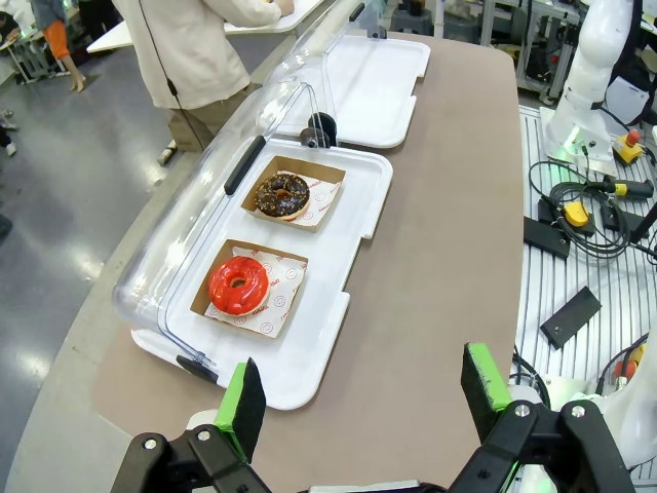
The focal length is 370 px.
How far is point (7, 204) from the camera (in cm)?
202.8
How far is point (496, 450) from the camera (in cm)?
7.6
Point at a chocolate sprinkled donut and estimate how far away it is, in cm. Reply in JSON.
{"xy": [283, 194], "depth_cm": 61.6}
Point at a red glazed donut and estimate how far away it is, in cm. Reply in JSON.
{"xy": [238, 290], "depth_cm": 51.7}
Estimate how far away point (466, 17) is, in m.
2.335
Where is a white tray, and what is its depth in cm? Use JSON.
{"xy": [291, 359], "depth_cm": 48.6}
